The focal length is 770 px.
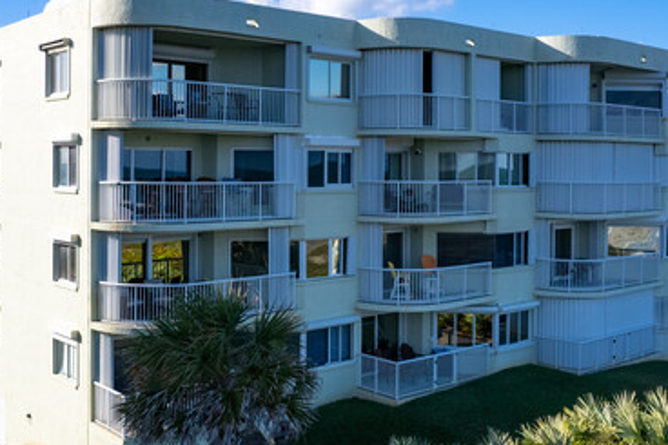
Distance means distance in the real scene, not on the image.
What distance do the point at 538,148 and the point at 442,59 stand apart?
5.80 m

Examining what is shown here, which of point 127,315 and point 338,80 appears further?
point 338,80

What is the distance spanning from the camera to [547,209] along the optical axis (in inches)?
1087

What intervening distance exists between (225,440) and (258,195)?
7955mm

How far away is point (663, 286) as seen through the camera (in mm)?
31272

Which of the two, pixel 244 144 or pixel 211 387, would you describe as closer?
pixel 211 387

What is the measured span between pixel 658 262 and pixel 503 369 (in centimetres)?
828

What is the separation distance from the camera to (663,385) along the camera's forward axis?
1029 inches

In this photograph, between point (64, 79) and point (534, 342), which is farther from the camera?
point (534, 342)

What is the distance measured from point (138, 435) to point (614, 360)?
63.5 ft

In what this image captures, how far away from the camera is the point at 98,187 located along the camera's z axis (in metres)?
18.6

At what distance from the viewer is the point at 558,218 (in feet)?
91.1

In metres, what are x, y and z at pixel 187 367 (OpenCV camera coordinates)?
(-2.63, 2.60, 13.71)

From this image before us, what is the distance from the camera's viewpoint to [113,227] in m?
18.2

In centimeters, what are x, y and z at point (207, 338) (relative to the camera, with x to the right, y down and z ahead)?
(-232, 212, 1401)

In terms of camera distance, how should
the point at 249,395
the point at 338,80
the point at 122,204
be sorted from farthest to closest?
the point at 338,80 > the point at 122,204 > the point at 249,395

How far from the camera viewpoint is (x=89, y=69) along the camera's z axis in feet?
60.8

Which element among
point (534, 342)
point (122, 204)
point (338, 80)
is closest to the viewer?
point (122, 204)

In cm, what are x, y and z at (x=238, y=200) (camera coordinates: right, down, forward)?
(-248, -57, 1991)

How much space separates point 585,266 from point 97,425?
17597 millimetres

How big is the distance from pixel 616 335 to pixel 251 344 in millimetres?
18412

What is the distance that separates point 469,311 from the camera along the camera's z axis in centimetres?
2541

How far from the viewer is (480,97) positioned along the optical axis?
83.0ft
